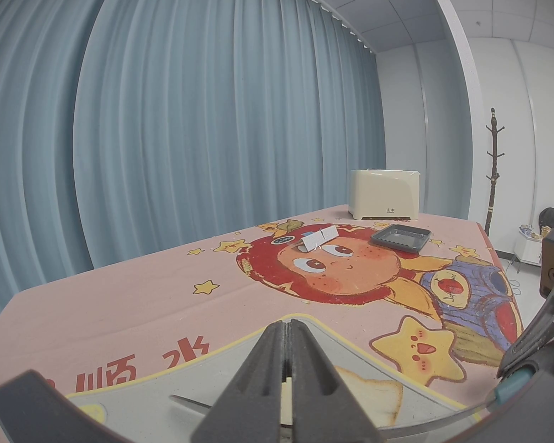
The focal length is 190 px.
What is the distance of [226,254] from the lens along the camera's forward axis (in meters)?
0.356

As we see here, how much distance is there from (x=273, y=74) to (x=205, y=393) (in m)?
1.519

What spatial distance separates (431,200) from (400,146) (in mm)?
875

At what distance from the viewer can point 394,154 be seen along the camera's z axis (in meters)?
2.326

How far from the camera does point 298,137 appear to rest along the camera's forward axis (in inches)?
51.11

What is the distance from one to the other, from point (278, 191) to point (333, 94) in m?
1.153

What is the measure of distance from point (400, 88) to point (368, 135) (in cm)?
106.3

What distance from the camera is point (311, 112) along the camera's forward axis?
4.440 ft

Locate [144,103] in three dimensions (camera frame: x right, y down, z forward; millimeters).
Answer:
(-639, -574, 690)

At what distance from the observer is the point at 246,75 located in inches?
38.54

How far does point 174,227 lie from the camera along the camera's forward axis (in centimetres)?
85.3

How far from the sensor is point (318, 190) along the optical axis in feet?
4.986

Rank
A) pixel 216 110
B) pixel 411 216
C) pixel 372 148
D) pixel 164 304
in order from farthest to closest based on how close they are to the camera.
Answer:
1. pixel 372 148
2. pixel 216 110
3. pixel 411 216
4. pixel 164 304

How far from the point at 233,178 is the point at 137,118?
59.3cm

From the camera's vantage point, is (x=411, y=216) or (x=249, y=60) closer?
(x=411, y=216)

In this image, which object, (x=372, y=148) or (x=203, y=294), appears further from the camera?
(x=372, y=148)

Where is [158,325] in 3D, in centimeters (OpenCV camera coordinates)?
(-13.0, 11.2, 16.4)

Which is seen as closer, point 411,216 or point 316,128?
point 411,216

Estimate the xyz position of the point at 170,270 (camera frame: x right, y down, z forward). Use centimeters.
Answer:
(-18.8, 8.6, 29.5)

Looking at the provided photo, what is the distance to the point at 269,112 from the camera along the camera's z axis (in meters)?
1.101

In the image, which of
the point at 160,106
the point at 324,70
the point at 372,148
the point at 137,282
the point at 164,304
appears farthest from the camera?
the point at 372,148

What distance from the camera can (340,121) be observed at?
1624 millimetres

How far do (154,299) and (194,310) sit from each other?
7.1 centimetres
